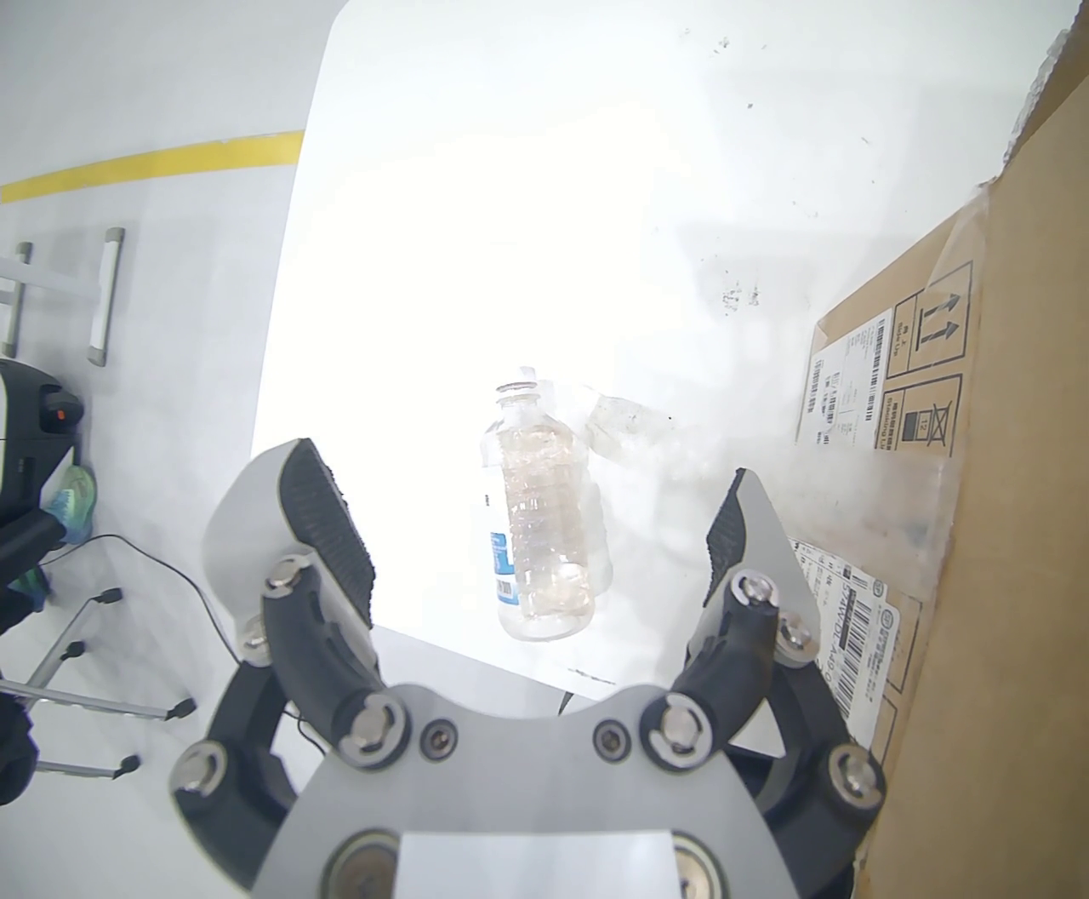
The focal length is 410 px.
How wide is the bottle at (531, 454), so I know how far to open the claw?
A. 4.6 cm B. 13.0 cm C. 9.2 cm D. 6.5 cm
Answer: D. 6.5 cm
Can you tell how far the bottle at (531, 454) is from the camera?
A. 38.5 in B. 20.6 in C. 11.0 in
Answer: C. 11.0 in
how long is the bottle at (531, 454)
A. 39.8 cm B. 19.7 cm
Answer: B. 19.7 cm
